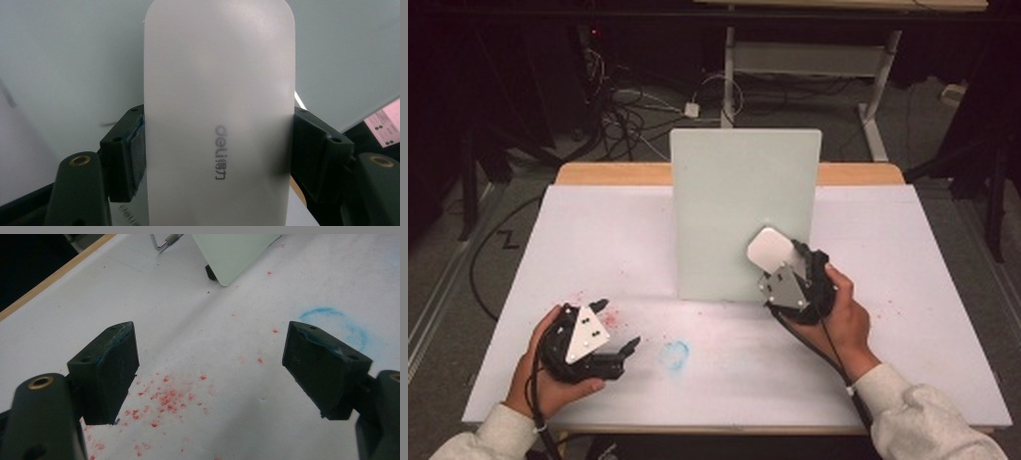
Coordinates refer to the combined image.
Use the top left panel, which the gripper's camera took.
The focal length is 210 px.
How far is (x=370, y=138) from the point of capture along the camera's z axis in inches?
52.11

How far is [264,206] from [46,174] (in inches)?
4.74

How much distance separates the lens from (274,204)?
3.56 inches

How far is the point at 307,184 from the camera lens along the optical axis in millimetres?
80

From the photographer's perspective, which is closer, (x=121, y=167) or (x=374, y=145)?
(x=121, y=167)

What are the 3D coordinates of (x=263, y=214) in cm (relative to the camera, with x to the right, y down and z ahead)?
(2.8, 4.4, 9.0)

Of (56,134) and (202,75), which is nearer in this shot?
(202,75)

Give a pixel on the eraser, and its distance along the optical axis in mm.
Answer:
[217, 94], 88 mm

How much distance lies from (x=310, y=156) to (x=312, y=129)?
11 millimetres

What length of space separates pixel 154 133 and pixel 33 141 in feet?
0.28

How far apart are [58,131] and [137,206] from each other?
67 millimetres

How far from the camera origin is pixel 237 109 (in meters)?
0.09

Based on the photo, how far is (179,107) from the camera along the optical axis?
88mm

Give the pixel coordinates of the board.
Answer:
[68,55]

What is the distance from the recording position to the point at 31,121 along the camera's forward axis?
0.410 ft

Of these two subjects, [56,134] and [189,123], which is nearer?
[189,123]

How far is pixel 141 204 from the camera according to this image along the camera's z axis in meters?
0.12

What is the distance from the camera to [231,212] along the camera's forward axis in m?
0.09

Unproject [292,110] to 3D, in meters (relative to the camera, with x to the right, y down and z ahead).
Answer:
(0.040, -0.001, 0.089)
